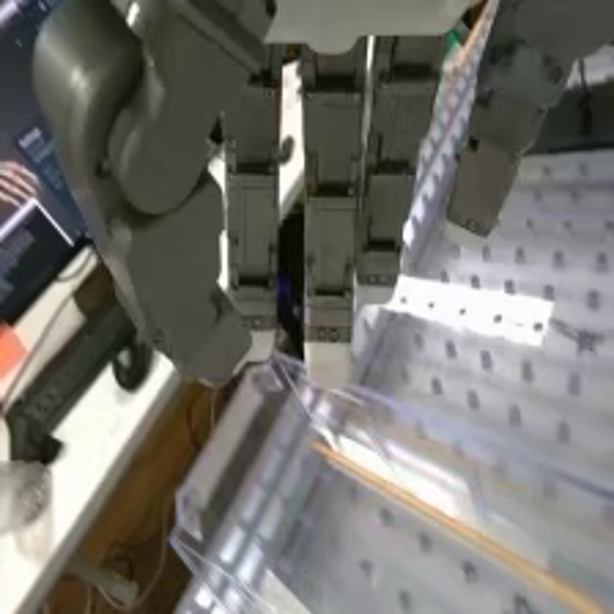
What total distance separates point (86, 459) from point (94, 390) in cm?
11.3

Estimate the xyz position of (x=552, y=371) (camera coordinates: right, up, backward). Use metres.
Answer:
(0.149, -0.031, -0.229)

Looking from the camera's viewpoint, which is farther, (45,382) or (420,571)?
(45,382)

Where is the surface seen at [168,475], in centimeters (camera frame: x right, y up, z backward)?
(-57.2, -51.6, -150.5)

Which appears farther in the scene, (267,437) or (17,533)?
(17,533)

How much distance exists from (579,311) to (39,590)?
23.27 inches

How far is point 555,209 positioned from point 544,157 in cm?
5.4

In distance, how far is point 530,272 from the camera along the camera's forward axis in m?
0.273

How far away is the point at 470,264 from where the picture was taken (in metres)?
0.306

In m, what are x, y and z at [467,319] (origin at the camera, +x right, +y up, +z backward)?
(0.117, -0.008, -0.280)

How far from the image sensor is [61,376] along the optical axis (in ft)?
2.187

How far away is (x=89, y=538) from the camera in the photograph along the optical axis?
59.92 inches

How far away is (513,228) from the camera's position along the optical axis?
30.3cm

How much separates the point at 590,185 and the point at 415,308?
0.150 metres

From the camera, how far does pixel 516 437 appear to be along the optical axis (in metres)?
0.221

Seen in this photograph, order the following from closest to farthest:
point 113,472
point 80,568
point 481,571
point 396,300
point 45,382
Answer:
point 481,571, point 396,300, point 113,472, point 45,382, point 80,568

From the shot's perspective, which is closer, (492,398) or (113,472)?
(492,398)

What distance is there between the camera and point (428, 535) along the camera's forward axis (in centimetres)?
21.0

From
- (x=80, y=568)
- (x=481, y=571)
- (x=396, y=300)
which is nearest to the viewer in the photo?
(x=481, y=571)

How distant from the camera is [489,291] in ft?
0.928

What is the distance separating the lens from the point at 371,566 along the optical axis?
0.217 metres

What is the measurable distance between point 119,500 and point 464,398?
5.567 feet

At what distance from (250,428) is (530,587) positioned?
17.0cm
